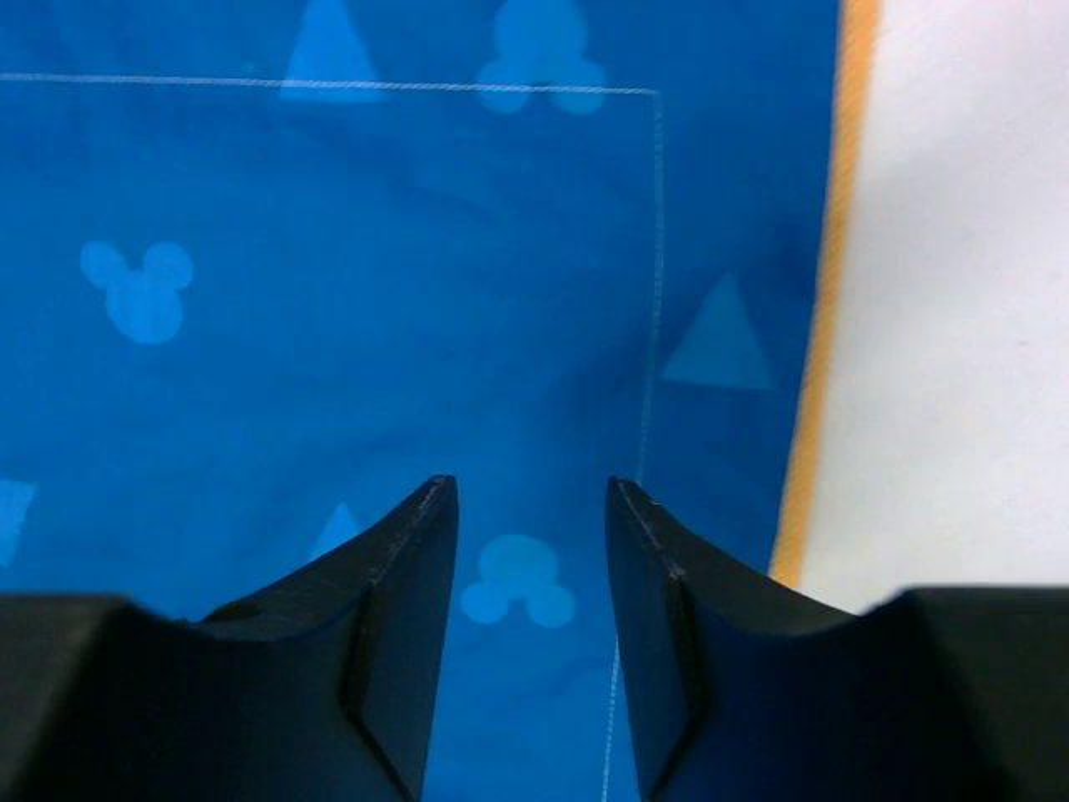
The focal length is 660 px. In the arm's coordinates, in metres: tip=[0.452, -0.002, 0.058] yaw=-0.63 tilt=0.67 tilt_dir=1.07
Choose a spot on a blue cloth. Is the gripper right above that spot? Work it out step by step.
Blue cloth: pixel (291, 301)
Going straight down, the gripper lands at: (549, 436)
Gap right in the picture ≈ -0.078 m
Gap up in the picture ≈ 0.041 m
Picture right, in the arm's axes = (cos(yaw), sin(yaw)) = (cos(-0.63), sin(-0.63)) = (0.808, -0.589)
Picture up, in the arm's axes = (-sin(yaw), cos(yaw)) = (0.589, 0.808)
Move = gap right · picture right + gap up · picture up = -0.078 · (0.808, -0.589) + 0.041 · (0.589, 0.808) = (-0.039, 0.079) m
Target = tip + move = (0.452, -0.002) + (-0.039, 0.079) = (0.413, 0.077) m
Length of the move = √((-0.039)² + 0.079²) = 0.088 m
Lined up (within 0.02 m)? 0.088 ≥ 0.02, so no
